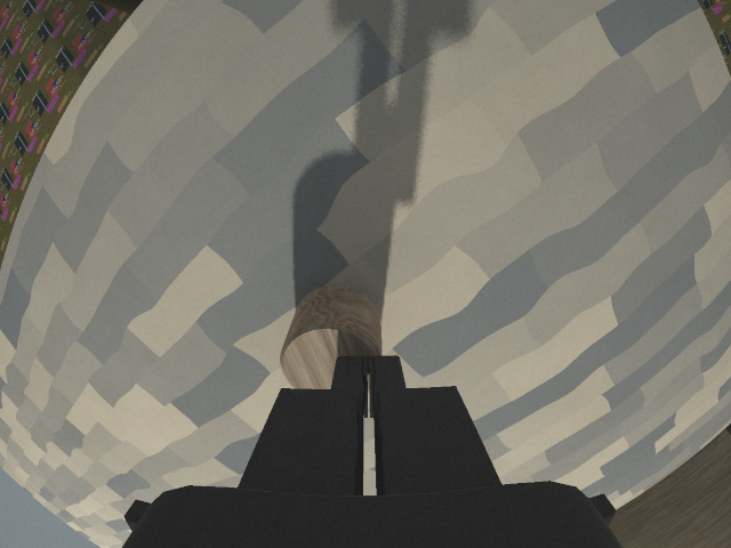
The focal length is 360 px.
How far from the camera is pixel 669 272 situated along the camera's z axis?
0.455 ft

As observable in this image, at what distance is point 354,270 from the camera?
14.2 cm

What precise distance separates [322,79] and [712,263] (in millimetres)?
223

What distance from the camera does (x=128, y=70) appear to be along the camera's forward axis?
0.353 ft

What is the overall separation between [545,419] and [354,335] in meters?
0.14

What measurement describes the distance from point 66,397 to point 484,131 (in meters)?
0.30

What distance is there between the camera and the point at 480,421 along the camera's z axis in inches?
6.92

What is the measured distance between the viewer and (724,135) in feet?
0.35

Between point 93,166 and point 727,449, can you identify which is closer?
point 93,166

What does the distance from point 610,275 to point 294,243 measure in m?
0.14

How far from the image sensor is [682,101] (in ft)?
0.34

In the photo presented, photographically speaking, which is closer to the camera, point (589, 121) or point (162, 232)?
point (589, 121)

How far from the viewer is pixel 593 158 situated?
0.393ft

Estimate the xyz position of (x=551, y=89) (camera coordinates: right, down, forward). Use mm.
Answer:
(70, -70, 110)

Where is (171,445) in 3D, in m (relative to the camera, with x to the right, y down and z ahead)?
(-0.128, 0.114, 0.194)

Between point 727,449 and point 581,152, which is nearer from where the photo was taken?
point 581,152

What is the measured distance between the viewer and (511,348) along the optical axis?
15.6 cm
